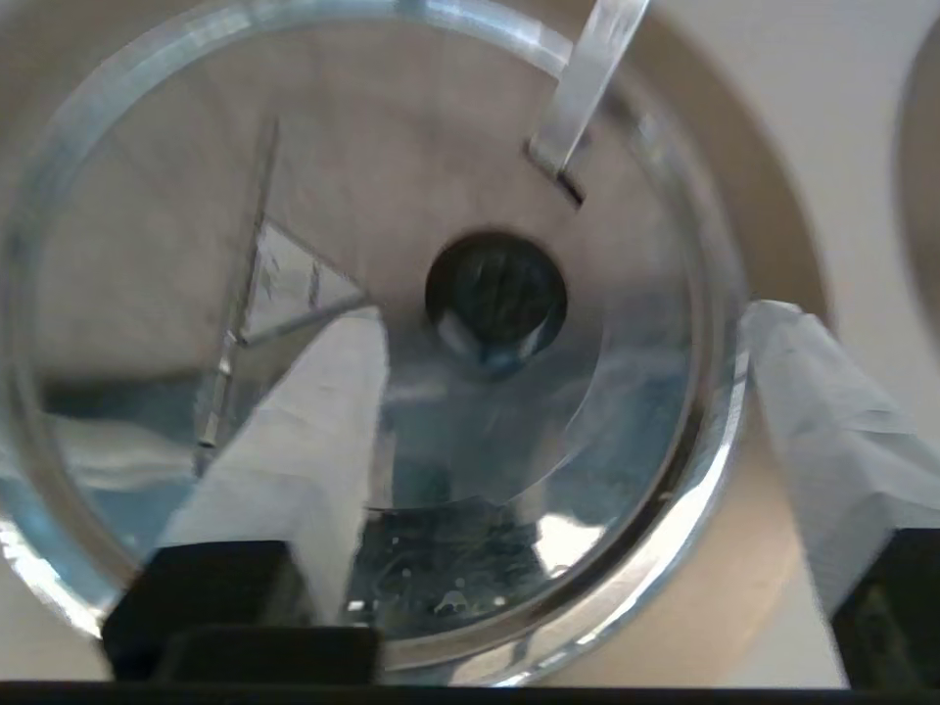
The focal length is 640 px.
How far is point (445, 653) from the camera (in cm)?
18.7
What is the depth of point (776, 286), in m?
0.24
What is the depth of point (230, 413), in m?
0.19
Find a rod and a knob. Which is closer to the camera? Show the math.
Rod: at (584, 87), depth ~ 21.8 cm
Knob: at (495, 298), depth ~ 19.6 cm
Comparison: 19.6 < 21.8
Closer to the camera: knob
